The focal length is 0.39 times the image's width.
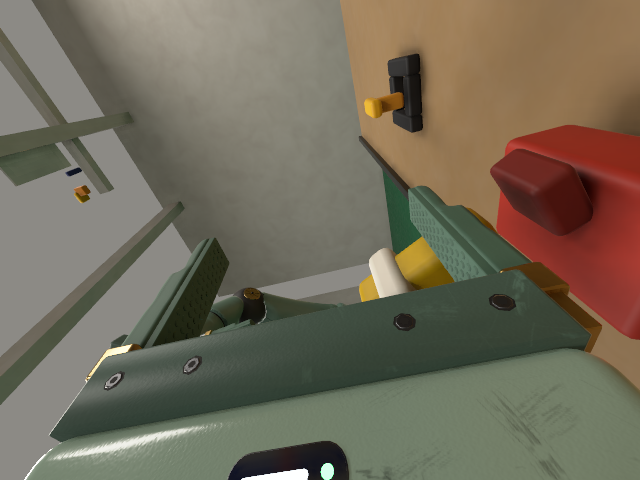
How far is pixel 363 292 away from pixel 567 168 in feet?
0.355

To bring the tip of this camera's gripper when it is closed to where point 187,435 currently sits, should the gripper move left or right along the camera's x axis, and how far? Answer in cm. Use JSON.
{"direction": "left", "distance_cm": 2.0}

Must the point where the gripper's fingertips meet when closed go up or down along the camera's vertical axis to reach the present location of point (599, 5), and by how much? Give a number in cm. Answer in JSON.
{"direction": "up", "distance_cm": 12.5}

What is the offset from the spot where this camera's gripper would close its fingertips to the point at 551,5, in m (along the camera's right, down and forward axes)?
(0.158, -0.149, 0.022)

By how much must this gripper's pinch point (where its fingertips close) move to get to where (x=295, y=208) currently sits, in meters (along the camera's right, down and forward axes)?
(-0.482, -0.618, 5.068)

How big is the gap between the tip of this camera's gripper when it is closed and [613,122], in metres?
0.187

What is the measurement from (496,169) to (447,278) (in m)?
0.060

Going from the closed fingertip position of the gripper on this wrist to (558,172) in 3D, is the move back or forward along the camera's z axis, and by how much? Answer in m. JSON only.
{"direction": "back", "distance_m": 0.046}

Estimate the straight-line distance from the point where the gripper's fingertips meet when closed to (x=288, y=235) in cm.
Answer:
542.8

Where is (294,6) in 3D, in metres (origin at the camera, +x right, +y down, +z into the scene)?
(-0.351, -3.218, 3.627)

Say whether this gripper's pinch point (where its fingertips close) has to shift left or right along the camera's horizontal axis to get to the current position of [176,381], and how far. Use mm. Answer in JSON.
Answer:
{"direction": "left", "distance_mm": 28}

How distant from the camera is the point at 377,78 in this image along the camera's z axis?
0.653m

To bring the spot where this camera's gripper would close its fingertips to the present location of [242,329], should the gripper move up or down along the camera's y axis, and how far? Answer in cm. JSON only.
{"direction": "down", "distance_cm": 3.0}

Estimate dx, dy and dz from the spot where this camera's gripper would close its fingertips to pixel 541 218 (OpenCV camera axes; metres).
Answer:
(0.106, -0.003, -0.031)

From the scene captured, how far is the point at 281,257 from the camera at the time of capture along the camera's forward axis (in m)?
5.828

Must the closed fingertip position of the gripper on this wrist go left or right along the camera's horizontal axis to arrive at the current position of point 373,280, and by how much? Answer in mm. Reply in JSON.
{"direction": "right", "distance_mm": 36}

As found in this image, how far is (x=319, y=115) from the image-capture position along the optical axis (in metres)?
4.357

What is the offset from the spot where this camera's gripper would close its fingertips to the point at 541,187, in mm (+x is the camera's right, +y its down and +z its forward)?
(96, -15, -43)

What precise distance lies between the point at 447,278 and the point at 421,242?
0.023m

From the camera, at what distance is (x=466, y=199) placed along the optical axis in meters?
0.351
